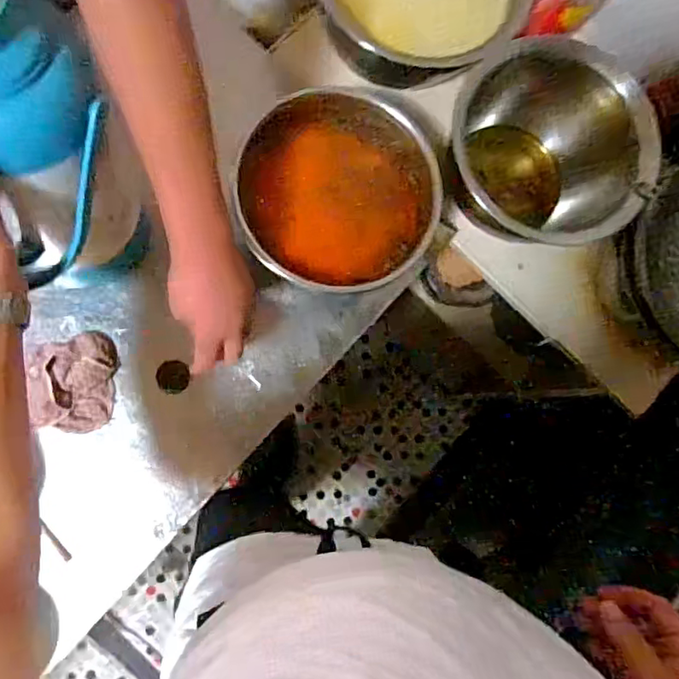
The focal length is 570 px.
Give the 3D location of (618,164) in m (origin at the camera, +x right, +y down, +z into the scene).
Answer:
(0.368, -0.234, 0.798)

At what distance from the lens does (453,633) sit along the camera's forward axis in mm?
339

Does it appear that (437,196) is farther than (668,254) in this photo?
No

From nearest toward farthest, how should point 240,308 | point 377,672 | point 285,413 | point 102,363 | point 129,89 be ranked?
point 377,672, point 129,89, point 240,308, point 102,363, point 285,413

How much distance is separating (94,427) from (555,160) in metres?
0.75

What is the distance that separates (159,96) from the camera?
472 mm

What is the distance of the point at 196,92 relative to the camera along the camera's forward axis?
48.7 cm

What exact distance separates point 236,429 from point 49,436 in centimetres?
23.3

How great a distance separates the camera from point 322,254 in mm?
736

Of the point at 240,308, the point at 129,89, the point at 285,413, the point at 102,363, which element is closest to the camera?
the point at 129,89

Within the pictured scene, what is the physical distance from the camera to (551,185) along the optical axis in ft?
2.91

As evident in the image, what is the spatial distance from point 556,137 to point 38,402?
2.609 feet

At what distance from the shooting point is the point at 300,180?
71.6 cm

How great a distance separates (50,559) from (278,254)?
0.47 metres

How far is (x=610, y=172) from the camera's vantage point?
0.81m

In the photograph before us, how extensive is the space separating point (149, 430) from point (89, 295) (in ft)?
0.62

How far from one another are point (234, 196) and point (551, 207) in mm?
498

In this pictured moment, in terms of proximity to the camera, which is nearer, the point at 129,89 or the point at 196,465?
the point at 129,89

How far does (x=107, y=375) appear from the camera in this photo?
69.4cm

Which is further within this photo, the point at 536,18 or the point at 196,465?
the point at 536,18

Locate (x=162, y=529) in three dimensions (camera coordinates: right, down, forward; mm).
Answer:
(-227, 242, 707)

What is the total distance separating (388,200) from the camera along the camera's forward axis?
73.3 centimetres

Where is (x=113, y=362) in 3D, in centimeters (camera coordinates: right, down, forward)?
(-29.1, 2.9, 70.5)
